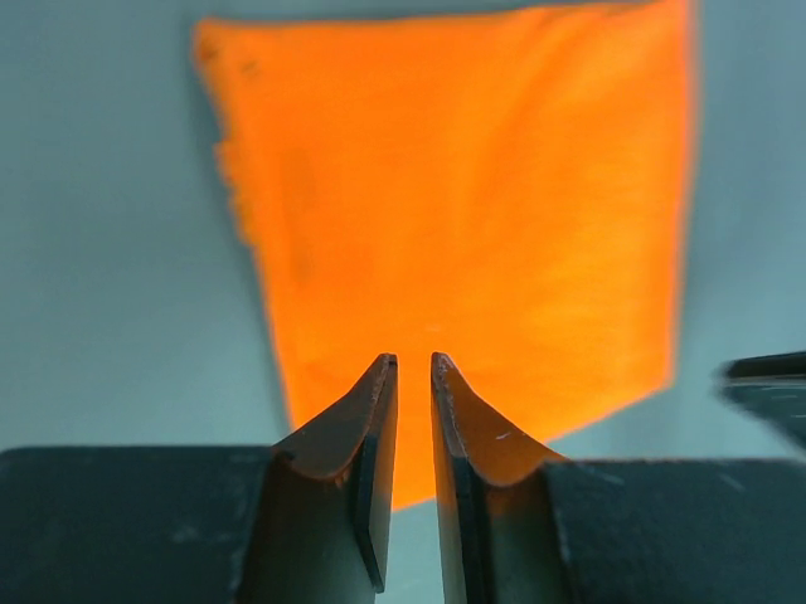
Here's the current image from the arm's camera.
Does the orange cloth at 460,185 lie on the left-hand or right-hand side of the gripper? Use a full sentence.
With the gripper as reference, the orange cloth sits to the right.

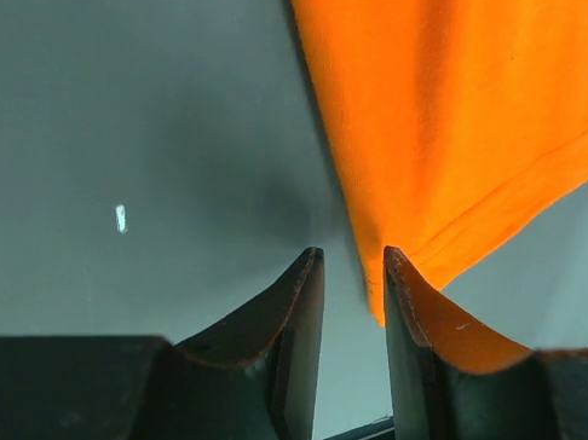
Does the orange cloth at 456,27 lie on the left-hand or right-hand side of the gripper? Use a full sentence.
With the gripper as reference, the orange cloth at 456,27 sits to the right.

